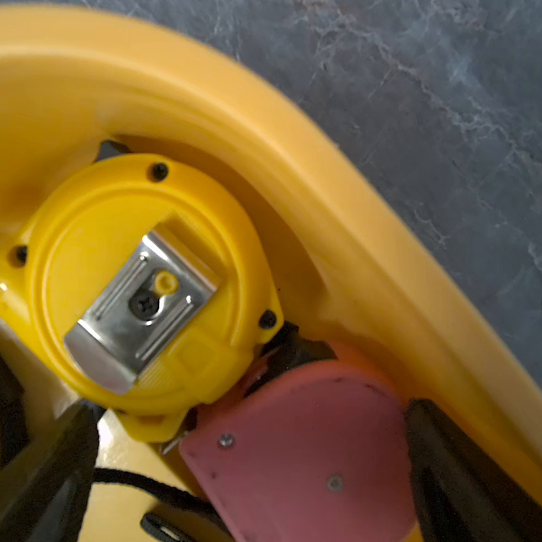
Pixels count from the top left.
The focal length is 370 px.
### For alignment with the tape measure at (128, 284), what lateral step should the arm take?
1.0in to the left

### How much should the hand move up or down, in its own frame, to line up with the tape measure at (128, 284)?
1.6in up

